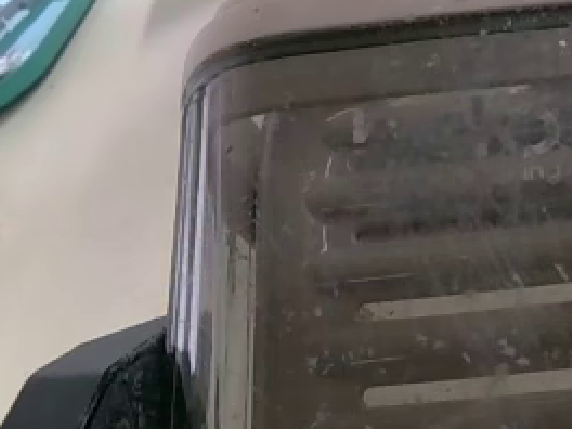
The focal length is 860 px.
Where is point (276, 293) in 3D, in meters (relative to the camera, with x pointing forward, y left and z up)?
(0.085, 0.001, -0.008)

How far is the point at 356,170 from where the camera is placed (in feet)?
0.292

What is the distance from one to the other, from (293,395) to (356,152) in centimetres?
2.6

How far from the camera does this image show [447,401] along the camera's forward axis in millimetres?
76

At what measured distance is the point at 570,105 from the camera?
0.284 ft

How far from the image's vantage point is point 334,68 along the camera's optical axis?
3.71 inches

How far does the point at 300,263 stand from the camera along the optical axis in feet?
0.282

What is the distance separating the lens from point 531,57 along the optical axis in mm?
89

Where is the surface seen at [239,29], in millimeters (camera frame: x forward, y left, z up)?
(100, 5, 21)

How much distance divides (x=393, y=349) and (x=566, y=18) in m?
0.041

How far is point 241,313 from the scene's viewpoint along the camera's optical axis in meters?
0.085

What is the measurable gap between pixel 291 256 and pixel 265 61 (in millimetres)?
24

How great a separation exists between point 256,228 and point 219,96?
0.059 feet

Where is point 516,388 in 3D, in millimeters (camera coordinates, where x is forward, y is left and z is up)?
(75, -21, -16)

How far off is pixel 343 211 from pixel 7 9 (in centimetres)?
46.3

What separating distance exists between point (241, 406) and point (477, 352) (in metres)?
0.023

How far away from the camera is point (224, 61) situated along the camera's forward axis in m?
0.100

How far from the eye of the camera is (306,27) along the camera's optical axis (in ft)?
0.319
